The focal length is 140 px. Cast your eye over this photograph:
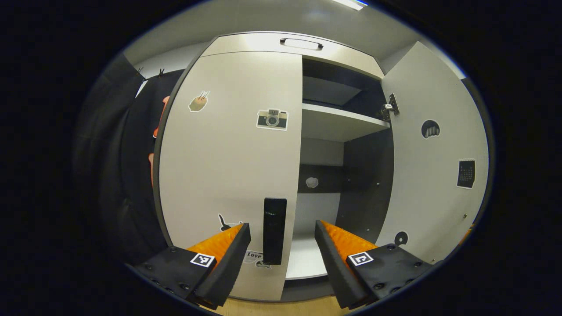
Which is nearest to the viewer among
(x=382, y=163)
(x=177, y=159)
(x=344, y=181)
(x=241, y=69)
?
(x=177, y=159)

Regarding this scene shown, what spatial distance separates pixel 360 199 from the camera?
1.234 ft

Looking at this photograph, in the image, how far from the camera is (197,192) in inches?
7.35

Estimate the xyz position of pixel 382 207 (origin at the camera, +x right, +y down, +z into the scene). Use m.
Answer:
(0.264, 0.140, 0.275)

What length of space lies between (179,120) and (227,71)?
0.138m

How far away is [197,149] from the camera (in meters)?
0.192

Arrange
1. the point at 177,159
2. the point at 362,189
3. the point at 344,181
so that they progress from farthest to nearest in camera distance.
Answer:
1. the point at 344,181
2. the point at 362,189
3. the point at 177,159

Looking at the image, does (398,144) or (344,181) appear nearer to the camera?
(398,144)

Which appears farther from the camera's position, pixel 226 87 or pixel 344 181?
pixel 344 181

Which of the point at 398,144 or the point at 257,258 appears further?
the point at 398,144

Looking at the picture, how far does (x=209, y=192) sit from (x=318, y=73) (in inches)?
15.63

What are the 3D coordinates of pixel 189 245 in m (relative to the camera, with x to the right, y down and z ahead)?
(-0.173, 0.185, 0.176)

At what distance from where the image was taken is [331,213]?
19.68 inches

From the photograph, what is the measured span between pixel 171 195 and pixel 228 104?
203mm

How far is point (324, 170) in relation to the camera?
0.500m

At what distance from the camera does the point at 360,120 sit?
26.7 centimetres

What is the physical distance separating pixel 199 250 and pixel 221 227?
0.408ft

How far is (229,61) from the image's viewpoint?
0.691ft

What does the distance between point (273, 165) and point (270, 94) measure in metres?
0.132

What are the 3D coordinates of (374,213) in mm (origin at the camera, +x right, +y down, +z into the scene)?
(261, 167, 300)

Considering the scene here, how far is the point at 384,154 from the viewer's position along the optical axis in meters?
0.295

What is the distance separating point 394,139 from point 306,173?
319mm

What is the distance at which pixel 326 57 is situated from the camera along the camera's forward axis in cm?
22.8
